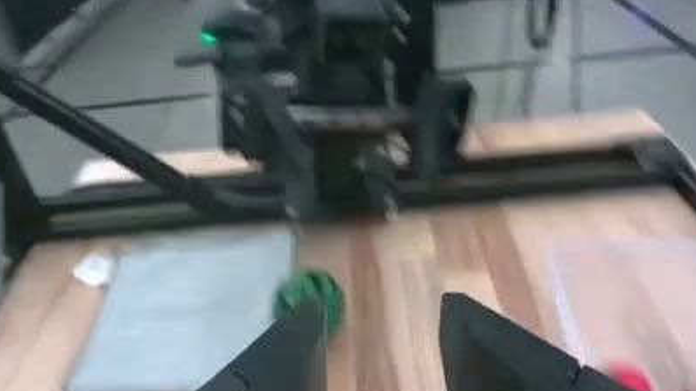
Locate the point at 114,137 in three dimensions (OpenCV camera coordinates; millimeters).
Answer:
(-239, -59, 576)

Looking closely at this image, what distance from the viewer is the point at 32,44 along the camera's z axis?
12.135 feet

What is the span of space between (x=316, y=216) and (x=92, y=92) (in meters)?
3.06

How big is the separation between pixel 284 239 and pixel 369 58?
0.757ft

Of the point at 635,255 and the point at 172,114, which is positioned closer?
the point at 635,255

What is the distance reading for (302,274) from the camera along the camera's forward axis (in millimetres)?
475

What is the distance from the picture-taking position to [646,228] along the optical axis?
572mm

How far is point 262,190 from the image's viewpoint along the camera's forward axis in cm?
64.7

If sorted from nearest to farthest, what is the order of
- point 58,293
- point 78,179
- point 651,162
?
point 58,293 < point 651,162 < point 78,179

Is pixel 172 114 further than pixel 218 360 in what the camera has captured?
Yes

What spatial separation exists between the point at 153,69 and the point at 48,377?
3.23 m

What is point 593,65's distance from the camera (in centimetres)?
295.0

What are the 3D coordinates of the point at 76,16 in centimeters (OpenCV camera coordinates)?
(-194.9, -127.8, 404.0)

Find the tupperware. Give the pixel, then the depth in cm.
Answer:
(679, 339), 45.9 cm

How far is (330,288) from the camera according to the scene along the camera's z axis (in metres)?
0.47

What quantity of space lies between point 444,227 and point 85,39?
4129 mm

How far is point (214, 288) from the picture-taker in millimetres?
535

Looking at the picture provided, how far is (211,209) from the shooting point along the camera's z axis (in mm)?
616
